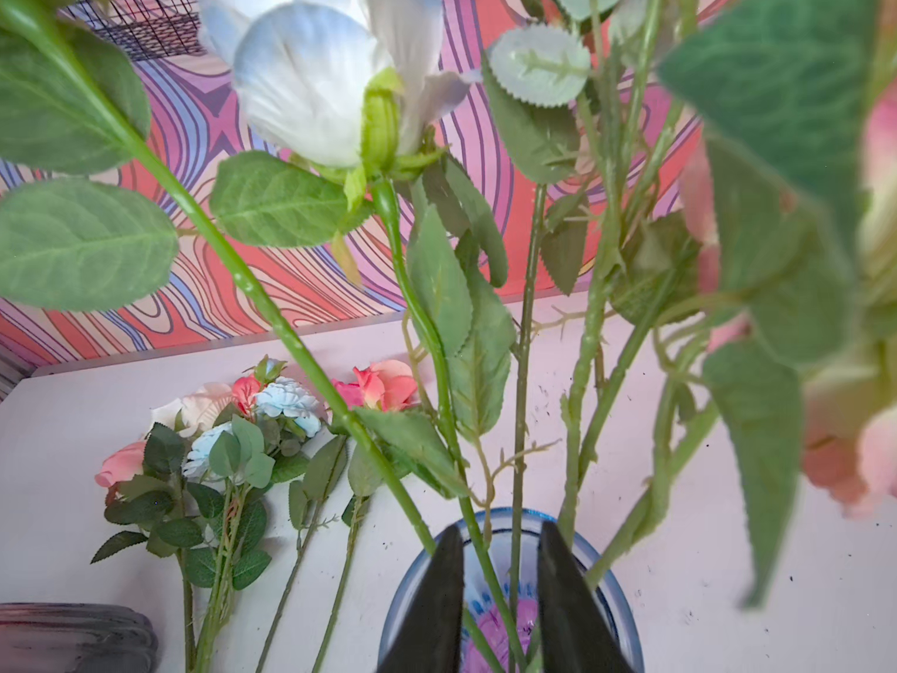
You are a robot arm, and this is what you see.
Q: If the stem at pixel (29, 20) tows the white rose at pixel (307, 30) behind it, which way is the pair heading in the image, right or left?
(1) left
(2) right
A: (1)
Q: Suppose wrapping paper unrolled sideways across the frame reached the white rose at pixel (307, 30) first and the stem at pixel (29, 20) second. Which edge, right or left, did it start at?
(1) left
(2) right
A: (2)
